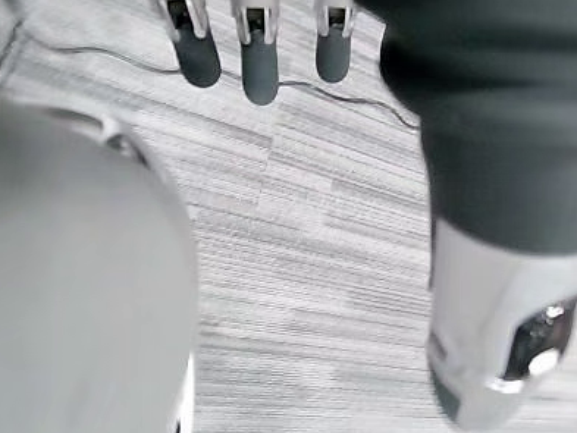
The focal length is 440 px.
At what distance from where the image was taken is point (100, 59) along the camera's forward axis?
1.771ft

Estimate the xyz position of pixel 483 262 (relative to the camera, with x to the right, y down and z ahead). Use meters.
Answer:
(0.030, 0.007, 0.068)

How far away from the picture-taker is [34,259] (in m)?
0.169

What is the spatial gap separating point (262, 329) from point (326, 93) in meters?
0.370

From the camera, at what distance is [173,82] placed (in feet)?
1.893

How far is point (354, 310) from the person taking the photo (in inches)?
28.11

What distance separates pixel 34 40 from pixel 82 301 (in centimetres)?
45.1

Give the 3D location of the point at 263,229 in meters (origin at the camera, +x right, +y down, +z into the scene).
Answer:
(-0.035, 0.018, 0.649)

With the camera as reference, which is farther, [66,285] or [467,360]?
[66,285]

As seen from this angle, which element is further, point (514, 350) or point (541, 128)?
point (514, 350)

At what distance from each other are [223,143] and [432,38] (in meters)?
0.581

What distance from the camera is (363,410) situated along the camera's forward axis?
0.732m

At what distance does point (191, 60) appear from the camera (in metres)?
0.161

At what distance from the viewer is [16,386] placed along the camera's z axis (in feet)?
0.523

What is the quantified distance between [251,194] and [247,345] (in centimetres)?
21.5

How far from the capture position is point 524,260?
6.4 cm

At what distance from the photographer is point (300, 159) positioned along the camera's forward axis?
669 mm

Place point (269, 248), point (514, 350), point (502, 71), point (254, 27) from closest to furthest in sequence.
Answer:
1. point (502, 71)
2. point (514, 350)
3. point (254, 27)
4. point (269, 248)

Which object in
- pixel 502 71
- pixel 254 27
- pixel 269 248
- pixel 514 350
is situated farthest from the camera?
pixel 269 248

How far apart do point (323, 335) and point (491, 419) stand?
2.025 ft

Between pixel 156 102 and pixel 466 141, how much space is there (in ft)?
1.864

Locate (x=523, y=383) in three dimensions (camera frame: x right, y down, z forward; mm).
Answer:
(44, 31, 83)

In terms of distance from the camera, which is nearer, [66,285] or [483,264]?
[483,264]
